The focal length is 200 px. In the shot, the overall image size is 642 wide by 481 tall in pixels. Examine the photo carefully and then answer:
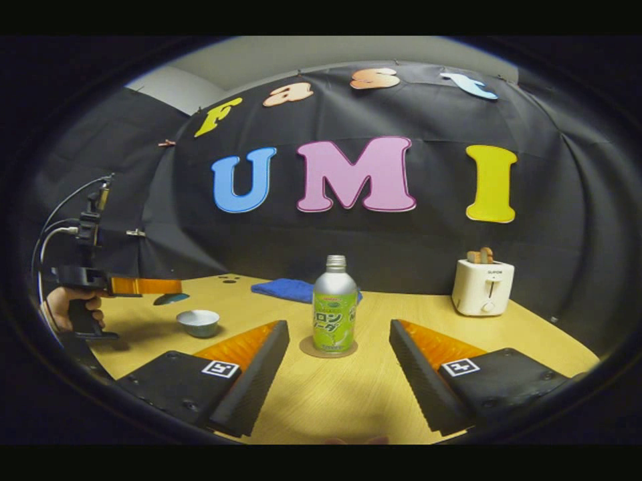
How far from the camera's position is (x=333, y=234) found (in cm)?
64.3

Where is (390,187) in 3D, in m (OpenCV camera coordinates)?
(0.199, -0.181, 0.552)

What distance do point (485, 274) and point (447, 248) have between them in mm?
182

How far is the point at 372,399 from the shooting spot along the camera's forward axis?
157 mm

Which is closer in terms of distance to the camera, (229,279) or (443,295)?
(443,295)

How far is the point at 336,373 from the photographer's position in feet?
0.727

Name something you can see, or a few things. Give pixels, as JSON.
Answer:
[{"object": "water bottle", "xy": [334, 304]}, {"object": "uncovered teacup", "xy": [198, 322]}]

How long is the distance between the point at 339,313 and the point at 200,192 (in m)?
0.807

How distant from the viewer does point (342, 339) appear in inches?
10.65

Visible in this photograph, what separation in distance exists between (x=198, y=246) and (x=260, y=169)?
1.579 feet

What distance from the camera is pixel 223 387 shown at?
4.9 cm

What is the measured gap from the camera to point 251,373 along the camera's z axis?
6.8cm

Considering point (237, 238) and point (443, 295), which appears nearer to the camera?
point (443, 295)

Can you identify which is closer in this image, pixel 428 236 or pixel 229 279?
pixel 428 236

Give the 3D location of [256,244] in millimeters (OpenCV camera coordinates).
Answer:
(-249, 13, 754)

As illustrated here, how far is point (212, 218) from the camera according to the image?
78.5 centimetres

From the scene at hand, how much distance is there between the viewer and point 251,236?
75.5cm

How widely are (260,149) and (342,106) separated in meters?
0.346
